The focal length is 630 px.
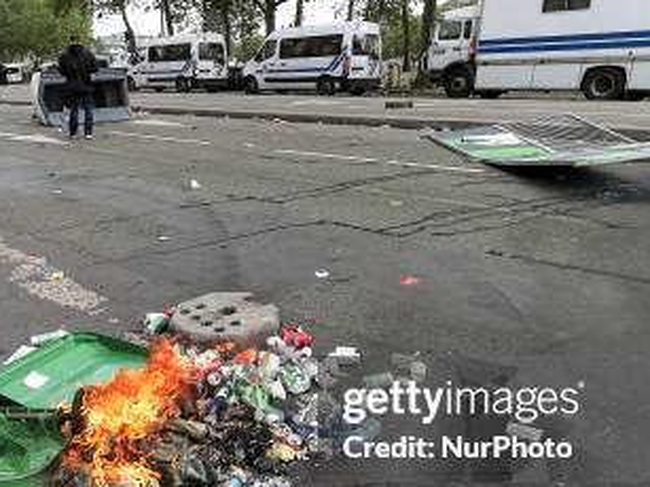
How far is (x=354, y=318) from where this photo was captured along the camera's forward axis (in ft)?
12.5

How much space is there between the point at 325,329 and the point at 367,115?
39.2 ft

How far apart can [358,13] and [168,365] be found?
58247 millimetres

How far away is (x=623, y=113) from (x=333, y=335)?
12798 mm

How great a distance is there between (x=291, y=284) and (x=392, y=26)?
2714 inches

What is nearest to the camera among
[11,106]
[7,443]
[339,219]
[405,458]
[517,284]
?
[7,443]

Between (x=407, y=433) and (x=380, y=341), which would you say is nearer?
(x=407, y=433)

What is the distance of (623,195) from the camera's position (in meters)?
7.04

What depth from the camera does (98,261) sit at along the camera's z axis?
15.7ft

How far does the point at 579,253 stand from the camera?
5.20 metres

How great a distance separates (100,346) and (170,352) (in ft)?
1.23

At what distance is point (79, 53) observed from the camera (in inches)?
477

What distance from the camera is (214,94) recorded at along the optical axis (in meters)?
30.2

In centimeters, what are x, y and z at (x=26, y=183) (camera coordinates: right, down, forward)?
(-404, -83, 797)

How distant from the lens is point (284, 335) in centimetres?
345

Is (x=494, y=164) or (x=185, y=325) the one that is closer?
(x=185, y=325)

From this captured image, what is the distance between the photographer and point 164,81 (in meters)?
33.7

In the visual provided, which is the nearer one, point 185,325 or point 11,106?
point 185,325

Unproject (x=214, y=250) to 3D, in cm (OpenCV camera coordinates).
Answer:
(-91, 6, 507)

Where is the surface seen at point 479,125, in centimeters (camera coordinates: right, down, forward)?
(270, -213, 1246)

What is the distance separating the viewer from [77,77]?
41.0 ft

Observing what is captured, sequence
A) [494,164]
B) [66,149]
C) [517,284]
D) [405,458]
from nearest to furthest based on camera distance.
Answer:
1. [405,458]
2. [517,284]
3. [494,164]
4. [66,149]

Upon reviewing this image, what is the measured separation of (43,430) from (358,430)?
1.32m
